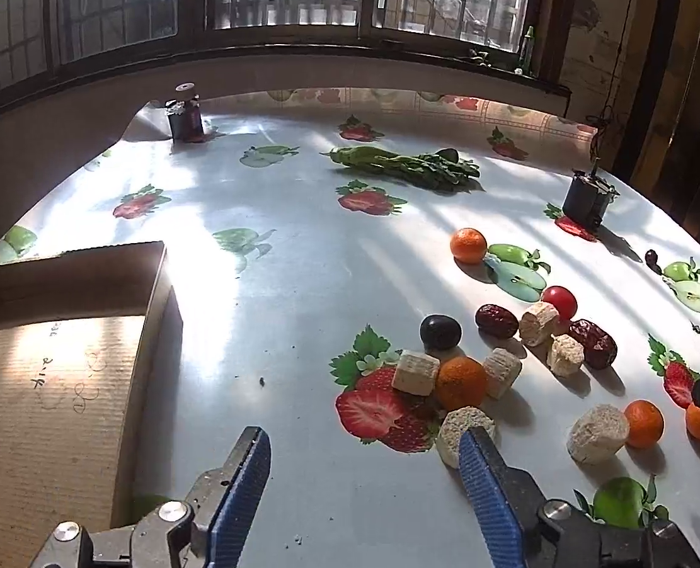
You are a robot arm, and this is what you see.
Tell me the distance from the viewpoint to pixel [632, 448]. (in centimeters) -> It's 19.3 cm away.
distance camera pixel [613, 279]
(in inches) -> About 13.8 in from the camera.
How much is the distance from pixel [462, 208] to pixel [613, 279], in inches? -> roughly 7.5 in
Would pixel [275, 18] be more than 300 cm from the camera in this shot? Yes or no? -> no
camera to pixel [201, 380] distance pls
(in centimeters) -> 22.3 cm from the camera.
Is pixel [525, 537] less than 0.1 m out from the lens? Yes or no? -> yes
